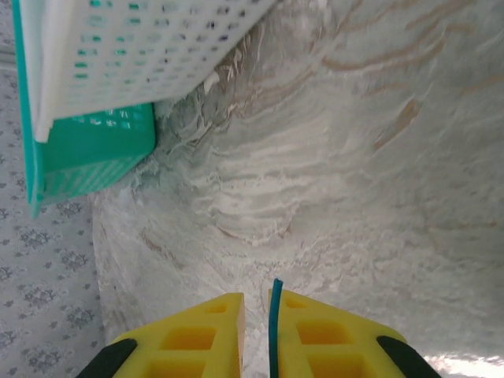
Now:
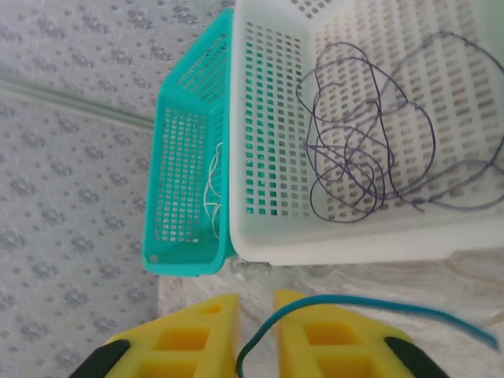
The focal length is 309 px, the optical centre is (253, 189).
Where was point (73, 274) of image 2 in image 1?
out of view
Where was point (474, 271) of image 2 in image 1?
[363, 52]
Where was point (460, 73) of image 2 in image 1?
out of view
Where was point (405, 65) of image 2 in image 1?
out of view
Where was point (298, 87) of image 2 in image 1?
out of view
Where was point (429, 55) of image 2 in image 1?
out of view
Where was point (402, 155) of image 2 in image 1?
out of view
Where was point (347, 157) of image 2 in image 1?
out of view
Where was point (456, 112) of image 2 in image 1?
out of view
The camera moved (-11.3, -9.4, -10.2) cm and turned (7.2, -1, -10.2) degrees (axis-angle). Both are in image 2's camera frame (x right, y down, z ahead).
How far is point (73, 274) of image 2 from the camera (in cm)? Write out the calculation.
Match in image 1: out of view, so can't triangulate
Depth: about 66.7 cm
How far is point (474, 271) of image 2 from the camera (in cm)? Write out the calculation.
Match in image 1: (363, 52)
Lens distortion: small
Corrected for the turn = (363, 52) rotated by (-7.2, 1, 10.2) degrees = (383, 116)
Shift in y = 116 - 271 = -155 px
Pixels from centre = 116 - 189 = -73 px
Depth = (focal length * move down - pixels from centre * move ahead) / shift = (309 * (-9.4) - (-73) * (-10.2)) / (-155) = (-2904.6 - 744.6) / (-155) = -3649.2 / (-155) = 23.5 cm
